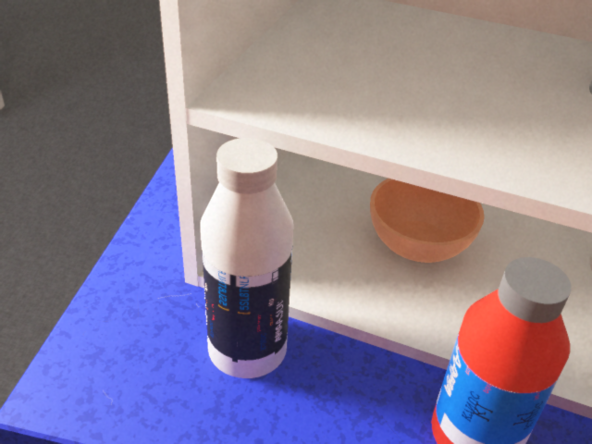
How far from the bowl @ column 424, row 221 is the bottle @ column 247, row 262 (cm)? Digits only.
20.6
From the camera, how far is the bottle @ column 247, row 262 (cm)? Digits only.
34.5
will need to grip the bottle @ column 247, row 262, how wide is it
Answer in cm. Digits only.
4.8
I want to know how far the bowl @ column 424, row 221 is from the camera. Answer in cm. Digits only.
50.9
